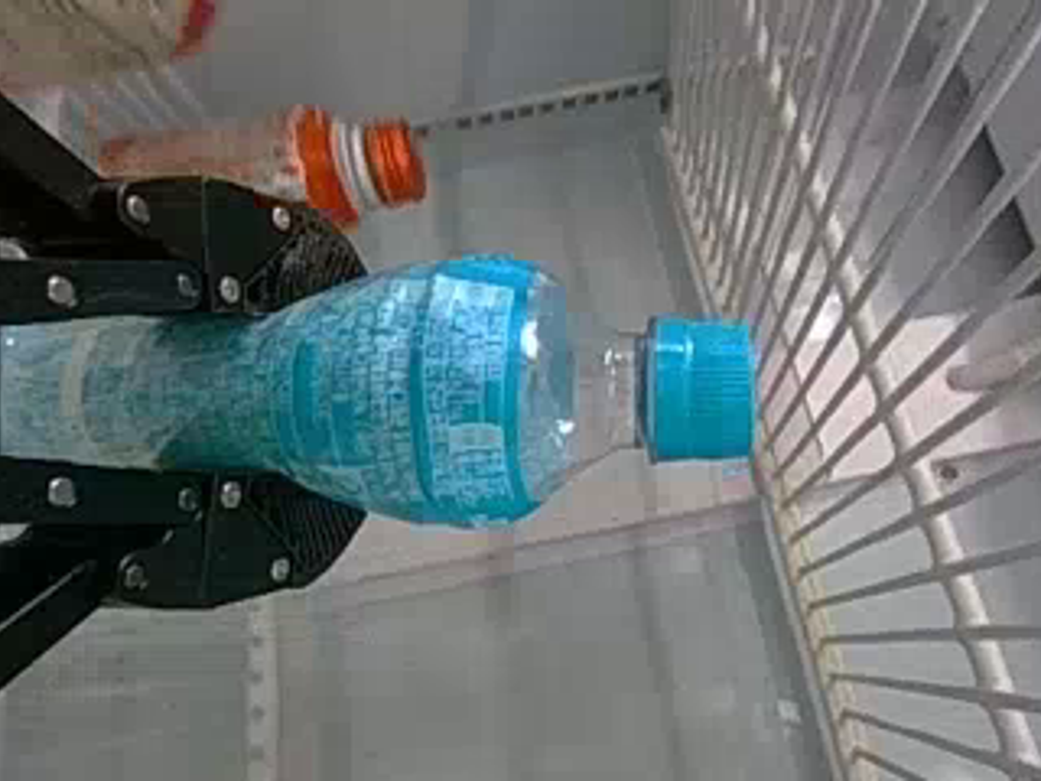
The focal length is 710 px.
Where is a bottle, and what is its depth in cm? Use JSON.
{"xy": [424, 392], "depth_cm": 13.0}
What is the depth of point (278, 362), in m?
0.136
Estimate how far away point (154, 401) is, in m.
0.151
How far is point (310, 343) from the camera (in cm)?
13.4
